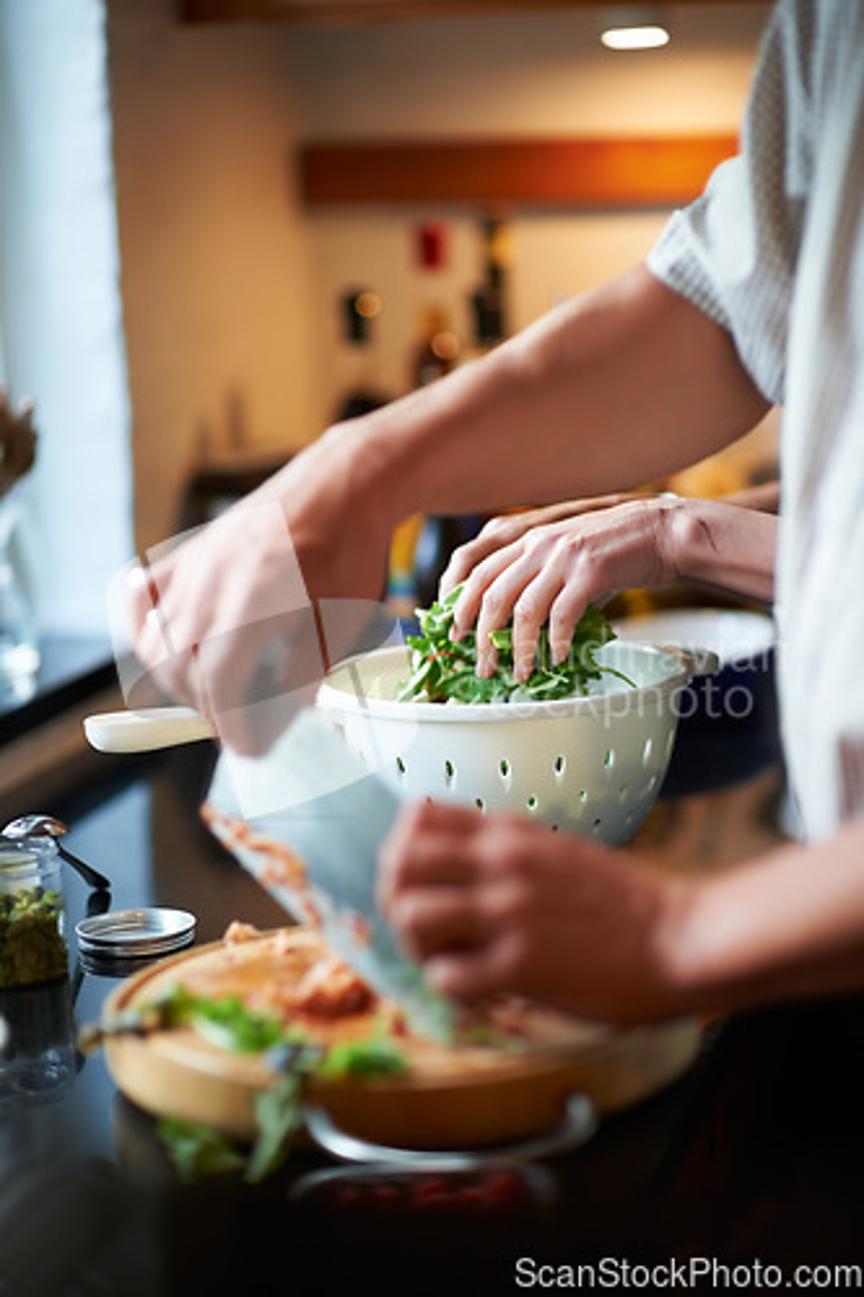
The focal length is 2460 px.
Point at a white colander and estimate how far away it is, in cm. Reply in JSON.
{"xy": [522, 740], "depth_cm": 155.8}
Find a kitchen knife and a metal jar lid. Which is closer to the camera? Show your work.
Kitchen knife: pixel (302, 839), depth ≈ 131.0 cm
Metal jar lid: pixel (136, 932), depth ≈ 155.7 cm
Depths: 131.0 < 155.7
Closer to the camera: kitchen knife
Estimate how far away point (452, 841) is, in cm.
120.7
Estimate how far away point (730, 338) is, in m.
1.403
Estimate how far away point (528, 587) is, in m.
1.604
